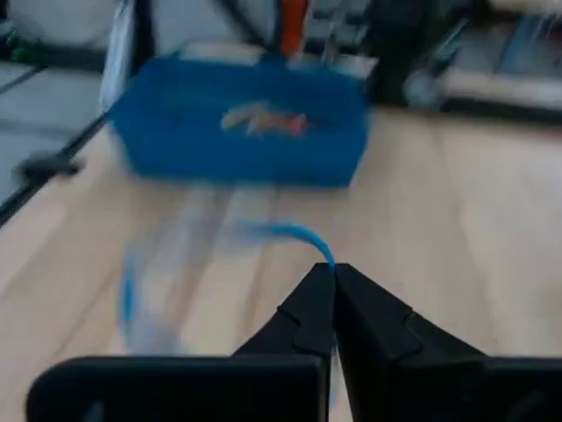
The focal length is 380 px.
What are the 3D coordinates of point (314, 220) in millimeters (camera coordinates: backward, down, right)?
(-361, 9, 32)

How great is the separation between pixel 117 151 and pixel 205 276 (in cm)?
21.0

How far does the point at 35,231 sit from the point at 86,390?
34.8 centimetres

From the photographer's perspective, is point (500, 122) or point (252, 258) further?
point (500, 122)

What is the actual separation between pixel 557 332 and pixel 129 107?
1.413ft

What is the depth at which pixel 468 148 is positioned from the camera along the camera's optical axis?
1.606ft

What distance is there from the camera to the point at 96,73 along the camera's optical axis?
1.830ft

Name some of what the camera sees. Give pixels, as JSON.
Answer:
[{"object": "bin", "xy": [239, 123]}, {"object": "blue band", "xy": [319, 240]}]

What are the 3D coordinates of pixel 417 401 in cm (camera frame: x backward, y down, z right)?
(-5.0, 2.5, 1.8)

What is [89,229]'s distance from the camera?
0.334 metres

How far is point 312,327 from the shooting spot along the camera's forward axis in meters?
0.067

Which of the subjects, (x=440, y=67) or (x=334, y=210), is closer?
(x=334, y=210)

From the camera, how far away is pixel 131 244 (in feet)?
1.060

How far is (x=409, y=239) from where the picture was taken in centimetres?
34.9

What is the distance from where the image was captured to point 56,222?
33.8 centimetres

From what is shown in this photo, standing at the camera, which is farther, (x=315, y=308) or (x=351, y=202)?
(x=351, y=202)

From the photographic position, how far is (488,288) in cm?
30.9

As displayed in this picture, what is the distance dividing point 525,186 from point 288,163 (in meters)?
0.282
